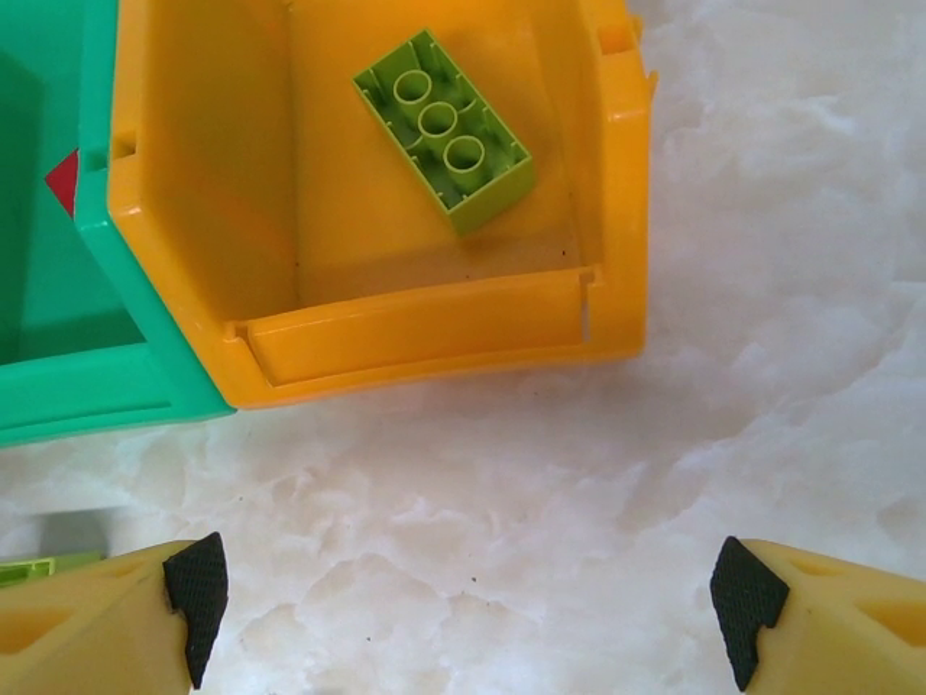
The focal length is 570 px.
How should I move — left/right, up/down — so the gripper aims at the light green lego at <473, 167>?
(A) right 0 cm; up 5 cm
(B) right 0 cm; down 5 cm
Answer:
(A)
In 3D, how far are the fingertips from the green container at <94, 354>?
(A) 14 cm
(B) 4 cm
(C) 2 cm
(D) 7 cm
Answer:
(A)
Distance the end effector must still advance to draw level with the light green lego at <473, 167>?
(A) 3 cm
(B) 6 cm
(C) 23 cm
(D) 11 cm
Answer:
(D)
